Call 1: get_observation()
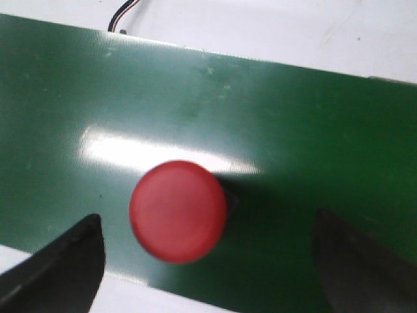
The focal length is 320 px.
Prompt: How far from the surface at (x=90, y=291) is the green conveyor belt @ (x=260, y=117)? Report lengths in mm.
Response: Around 135 millimetres.

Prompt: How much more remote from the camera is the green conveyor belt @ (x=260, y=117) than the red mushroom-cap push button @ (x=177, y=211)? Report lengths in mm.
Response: Around 79 millimetres.

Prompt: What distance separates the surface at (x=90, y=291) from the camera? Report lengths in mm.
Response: Around 103 millimetres.

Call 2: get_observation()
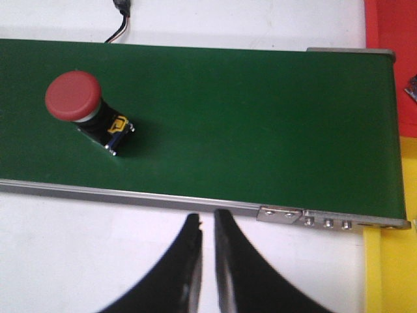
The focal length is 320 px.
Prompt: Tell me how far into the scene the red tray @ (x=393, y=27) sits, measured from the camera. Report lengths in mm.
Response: Around 381 millimetres.

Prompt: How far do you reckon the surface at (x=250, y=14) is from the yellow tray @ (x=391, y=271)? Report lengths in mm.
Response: Around 322 millimetres.

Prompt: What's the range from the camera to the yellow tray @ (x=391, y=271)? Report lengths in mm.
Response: Around 293 millimetres.

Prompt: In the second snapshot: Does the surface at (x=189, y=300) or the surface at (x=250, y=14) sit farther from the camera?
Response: The surface at (x=250, y=14).

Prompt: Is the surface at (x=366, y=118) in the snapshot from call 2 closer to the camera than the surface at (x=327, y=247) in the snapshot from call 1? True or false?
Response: False.

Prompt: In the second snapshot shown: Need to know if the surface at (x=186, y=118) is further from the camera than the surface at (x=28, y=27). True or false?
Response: False.

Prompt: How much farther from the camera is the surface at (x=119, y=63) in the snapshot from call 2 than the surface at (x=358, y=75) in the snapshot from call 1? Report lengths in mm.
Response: 52 millimetres.

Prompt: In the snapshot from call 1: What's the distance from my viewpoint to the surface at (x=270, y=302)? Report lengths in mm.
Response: Around 185 millimetres.

